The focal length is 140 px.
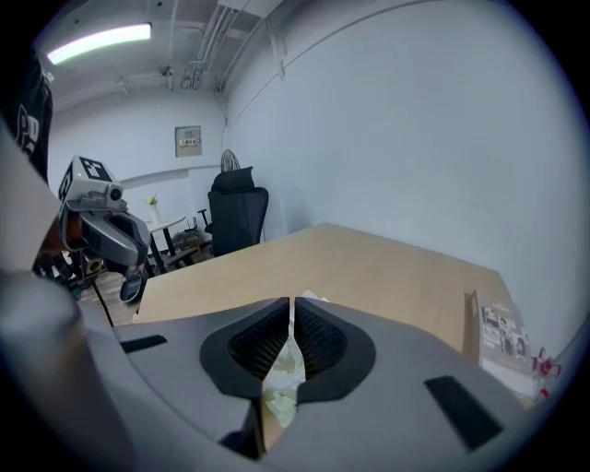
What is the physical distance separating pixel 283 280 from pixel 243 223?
64.2cm

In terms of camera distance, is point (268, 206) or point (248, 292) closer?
point (248, 292)

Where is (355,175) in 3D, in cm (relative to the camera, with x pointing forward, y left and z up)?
(72.1, -36.0, 31.4)

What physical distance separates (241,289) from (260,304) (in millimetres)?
326

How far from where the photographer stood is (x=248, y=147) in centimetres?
160.2

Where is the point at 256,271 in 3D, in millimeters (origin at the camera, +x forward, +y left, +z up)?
(451, 120, -139)

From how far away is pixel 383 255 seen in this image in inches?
19.30

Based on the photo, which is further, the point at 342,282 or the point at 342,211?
the point at 342,211

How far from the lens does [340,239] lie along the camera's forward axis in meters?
0.665

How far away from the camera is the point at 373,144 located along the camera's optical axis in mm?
590

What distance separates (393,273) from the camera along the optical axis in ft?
1.269

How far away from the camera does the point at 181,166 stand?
1899mm

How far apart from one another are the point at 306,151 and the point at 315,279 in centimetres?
91.4

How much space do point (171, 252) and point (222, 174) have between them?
1582mm

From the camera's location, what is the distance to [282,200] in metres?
1.318

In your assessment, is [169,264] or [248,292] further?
[169,264]

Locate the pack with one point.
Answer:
(282, 395)

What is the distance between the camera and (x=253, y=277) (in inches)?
16.52
